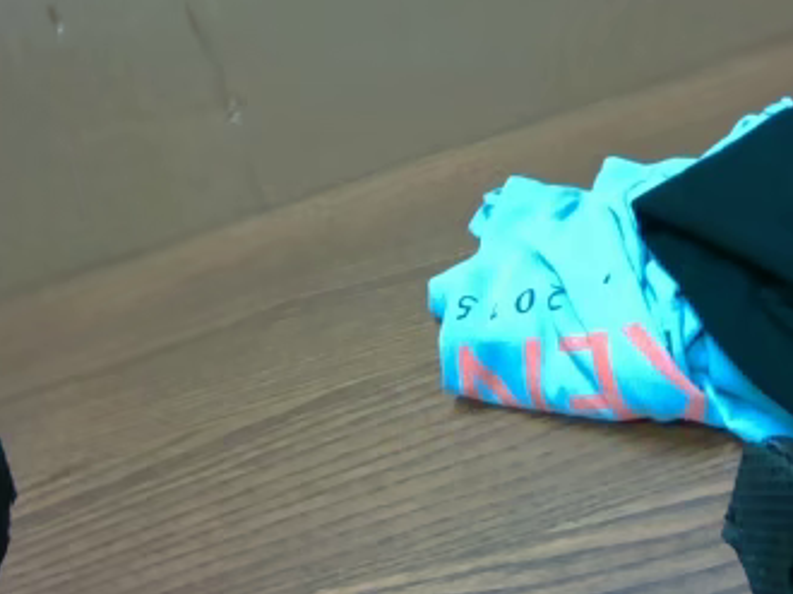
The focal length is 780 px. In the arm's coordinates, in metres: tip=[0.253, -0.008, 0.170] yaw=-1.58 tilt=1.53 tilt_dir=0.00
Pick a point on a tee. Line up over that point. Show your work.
Tee: pixel (570, 325)
Where the gripper would land: below the picture
Offset right in the picture ≈ 0.038 m
Offset up in the picture ≈ 0.203 m
Picture right, in the arm's axes = (cos(yaw), sin(yaw)) = (cos(-1.58), sin(-1.58)) = (-0.009, -1.000)
Picture up, in the arm's axes = (-sin(yaw), cos(yaw)) = (1.000, -0.009)
Move = offset right * picture right + offset up * picture up = 0.038 * (-0.009, -1.000) + 0.203 * (1.000, -0.009) = (0.203, -0.040) m
New position = tip + move = (0.253, -0.008) + (0.203, -0.040) = (0.456, -0.048) m
Length of the move = sqrt(0.203^2 + (-0.040)^2) = 0.207 m
Lined up before the move (within 0.02 m)? 0.207 >= 0.02, so no
